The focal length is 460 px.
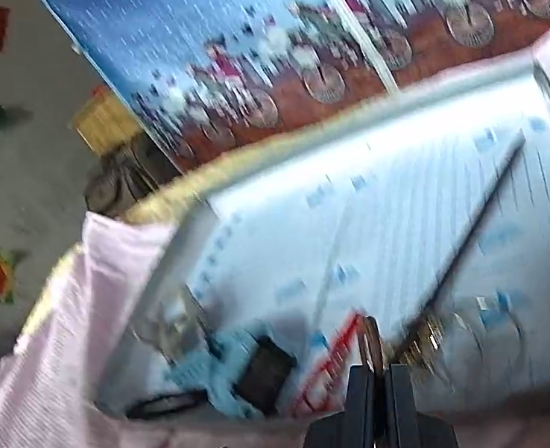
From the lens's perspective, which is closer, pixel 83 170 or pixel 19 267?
pixel 19 267

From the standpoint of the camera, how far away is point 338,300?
274mm

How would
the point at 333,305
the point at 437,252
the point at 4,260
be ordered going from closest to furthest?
1. the point at 437,252
2. the point at 333,305
3. the point at 4,260

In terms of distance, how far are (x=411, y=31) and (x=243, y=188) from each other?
64.1 centimetres

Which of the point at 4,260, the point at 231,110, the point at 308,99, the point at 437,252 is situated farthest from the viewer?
the point at 4,260

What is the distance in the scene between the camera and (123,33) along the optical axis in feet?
3.797

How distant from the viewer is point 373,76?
3.246 feet

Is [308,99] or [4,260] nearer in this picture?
[308,99]

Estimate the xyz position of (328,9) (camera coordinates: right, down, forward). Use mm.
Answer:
(95, -464, 912)

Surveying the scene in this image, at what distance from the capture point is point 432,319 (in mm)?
207

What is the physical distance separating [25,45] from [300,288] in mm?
2693

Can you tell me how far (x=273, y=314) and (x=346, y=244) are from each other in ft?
0.227

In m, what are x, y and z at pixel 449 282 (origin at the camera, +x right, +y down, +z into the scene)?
(0.091, 0.030, 0.226)

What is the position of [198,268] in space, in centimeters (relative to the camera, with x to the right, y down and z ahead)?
(-7.3, 4.0, 42.7)

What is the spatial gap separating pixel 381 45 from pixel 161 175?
868mm

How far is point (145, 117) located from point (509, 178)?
4.127 ft

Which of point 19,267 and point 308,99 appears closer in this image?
point 308,99

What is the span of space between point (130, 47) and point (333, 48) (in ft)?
1.920

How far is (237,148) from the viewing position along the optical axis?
4.187 feet

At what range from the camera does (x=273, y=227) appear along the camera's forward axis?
0.393 metres

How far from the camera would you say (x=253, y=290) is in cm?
34.3

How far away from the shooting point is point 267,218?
409 millimetres

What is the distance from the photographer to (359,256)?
293 millimetres
